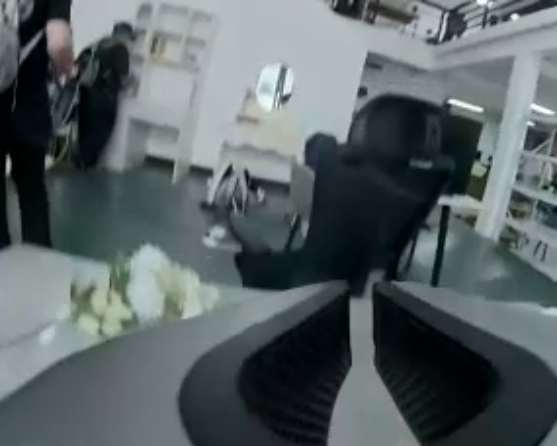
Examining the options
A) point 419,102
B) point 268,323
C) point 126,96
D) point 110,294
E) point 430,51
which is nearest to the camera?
point 268,323

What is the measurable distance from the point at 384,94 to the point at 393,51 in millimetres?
4620

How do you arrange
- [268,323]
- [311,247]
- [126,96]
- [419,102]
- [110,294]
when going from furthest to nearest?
[126,96], [311,247], [419,102], [110,294], [268,323]

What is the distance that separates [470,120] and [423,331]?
5.550 ft

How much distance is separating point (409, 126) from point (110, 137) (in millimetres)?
3261

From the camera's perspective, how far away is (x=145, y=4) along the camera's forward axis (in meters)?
2.73

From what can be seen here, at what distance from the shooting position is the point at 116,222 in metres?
2.27

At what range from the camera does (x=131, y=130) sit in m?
3.12

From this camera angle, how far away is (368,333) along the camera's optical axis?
0.50 meters

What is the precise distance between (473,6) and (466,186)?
4.37 meters

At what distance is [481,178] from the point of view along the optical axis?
3591 millimetres

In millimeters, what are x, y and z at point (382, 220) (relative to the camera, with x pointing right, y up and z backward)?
(275, 0, -774)

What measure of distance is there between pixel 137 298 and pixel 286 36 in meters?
3.40

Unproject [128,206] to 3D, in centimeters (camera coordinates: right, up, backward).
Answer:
(-128.0, 9.4, -254.7)

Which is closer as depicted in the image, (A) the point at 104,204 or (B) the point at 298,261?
(B) the point at 298,261

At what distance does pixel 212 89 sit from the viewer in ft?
10.43

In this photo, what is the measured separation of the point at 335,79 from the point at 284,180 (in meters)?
1.39

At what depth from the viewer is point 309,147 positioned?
10.698 feet

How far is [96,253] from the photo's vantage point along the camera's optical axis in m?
1.89

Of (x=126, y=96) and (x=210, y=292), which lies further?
(x=126, y=96)

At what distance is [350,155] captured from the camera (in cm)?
65.2

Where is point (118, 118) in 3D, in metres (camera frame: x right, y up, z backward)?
(-1.740, 0.996, -2.969)
